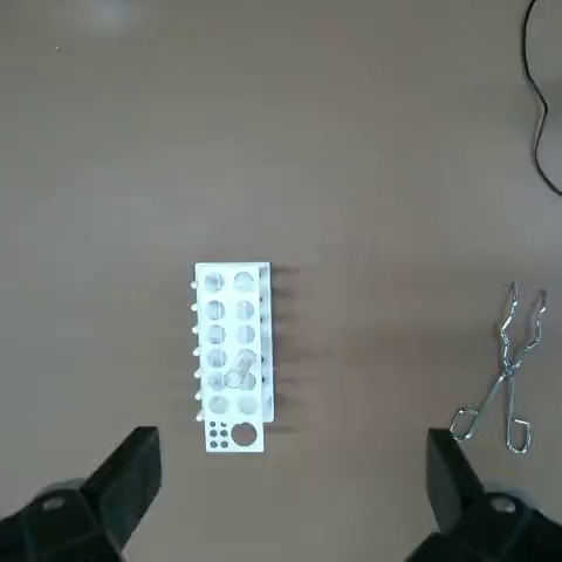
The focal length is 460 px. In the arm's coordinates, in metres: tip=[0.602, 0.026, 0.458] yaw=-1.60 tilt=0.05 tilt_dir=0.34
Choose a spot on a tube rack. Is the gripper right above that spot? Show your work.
Tube rack: pixel (233, 354)
Where the gripper would land: (326, 299)
Gap right in the picture ~ -0.105 m
Gap up in the picture ~ -0.054 m
Picture right, in the arm's axes = (cos(yaw), sin(yaw)) = (cos(-1.60), sin(-1.60)) = (-0.029, -1.000)
Picture up, in the arm's axes = (-sin(yaw), cos(yaw)) = (1.000, -0.029)
Move = gap right * picture right + gap up * picture up = -0.105 * (-0.029, -1.000) + (-0.054) * (1.000, -0.029) = (-0.051, 0.107) m
Goal = tip + move = (0.602, 0.026) + (-0.051, 0.107) = (0.551, 0.133) m
Distance to move = sqrt((-0.051)**2 + 0.107**2) = 0.119 m
Lined up (within 0.02 m)? 0.119 >= 0.02, so no
